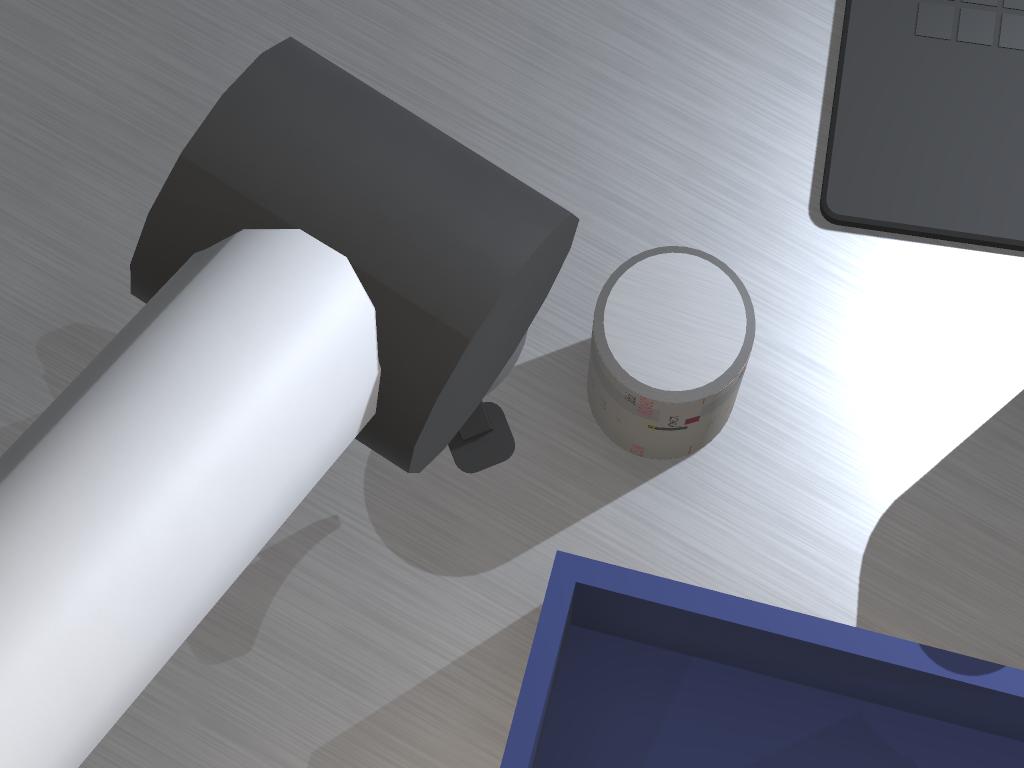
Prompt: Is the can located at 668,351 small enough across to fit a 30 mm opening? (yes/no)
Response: no

